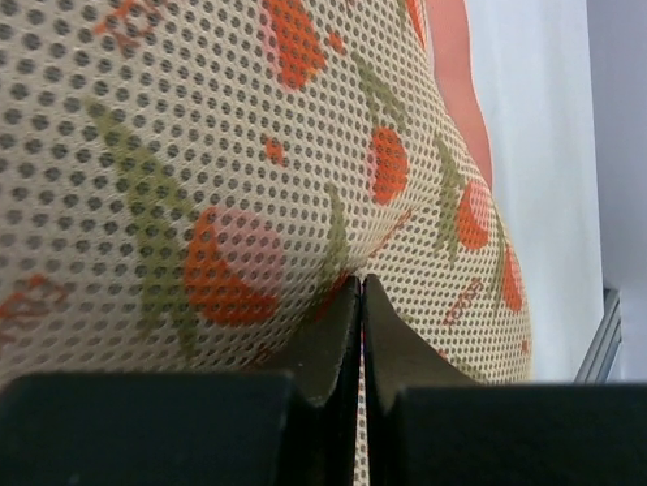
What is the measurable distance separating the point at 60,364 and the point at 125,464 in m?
0.064

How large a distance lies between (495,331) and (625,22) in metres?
0.492

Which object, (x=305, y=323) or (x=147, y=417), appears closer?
(x=147, y=417)

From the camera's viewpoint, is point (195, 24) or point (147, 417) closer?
point (147, 417)

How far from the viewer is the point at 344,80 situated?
0.420 feet

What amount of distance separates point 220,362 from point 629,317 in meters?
0.692

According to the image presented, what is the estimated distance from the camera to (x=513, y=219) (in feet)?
1.118

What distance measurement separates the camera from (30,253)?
80mm

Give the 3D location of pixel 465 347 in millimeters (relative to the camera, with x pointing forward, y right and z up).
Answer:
(183, 52, -38)

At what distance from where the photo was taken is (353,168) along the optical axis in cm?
13.2

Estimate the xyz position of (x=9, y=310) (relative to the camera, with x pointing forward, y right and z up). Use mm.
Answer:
(80, -47, -10)

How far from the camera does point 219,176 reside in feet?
0.336

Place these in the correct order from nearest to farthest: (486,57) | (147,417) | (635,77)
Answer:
(147,417) < (486,57) < (635,77)

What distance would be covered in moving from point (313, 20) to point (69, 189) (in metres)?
0.067

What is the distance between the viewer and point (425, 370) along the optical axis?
0.079m

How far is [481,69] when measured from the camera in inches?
11.25

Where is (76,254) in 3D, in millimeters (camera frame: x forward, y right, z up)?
(84, -40, -2)

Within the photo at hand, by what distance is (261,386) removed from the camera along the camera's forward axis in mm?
35

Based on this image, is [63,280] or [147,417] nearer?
[147,417]

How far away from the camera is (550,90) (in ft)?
1.290

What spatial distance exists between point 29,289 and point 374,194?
0.085 meters

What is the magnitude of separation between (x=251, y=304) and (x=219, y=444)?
0.267 feet

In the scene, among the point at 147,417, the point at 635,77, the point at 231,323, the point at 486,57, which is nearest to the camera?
the point at 147,417
